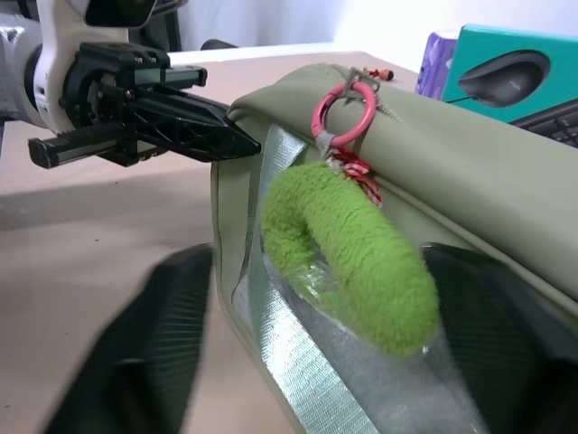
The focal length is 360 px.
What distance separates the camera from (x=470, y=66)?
328mm

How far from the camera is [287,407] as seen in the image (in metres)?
0.197

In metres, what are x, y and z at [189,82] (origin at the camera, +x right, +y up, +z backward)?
(-0.063, 0.086, -0.229)

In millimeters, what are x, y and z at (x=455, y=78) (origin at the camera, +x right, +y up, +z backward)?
(161, 132, -338)

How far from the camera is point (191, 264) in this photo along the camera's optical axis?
8.7cm

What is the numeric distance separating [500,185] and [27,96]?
9.53 inches

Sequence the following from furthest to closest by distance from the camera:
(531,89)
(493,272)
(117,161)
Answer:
(531,89), (117,161), (493,272)

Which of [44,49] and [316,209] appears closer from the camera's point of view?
[316,209]

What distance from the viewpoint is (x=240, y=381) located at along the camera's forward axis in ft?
0.690

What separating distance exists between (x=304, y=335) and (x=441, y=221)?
90 mm

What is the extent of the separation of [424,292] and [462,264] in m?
0.011

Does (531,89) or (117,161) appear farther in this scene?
(531,89)

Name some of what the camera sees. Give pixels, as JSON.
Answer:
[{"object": "pink ring", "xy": [346, 108]}]

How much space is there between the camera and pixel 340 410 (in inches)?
6.08

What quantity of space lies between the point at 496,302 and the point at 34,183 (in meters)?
0.421

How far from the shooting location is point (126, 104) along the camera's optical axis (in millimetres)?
183

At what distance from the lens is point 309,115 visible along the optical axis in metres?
0.133

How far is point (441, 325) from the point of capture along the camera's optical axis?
86 mm
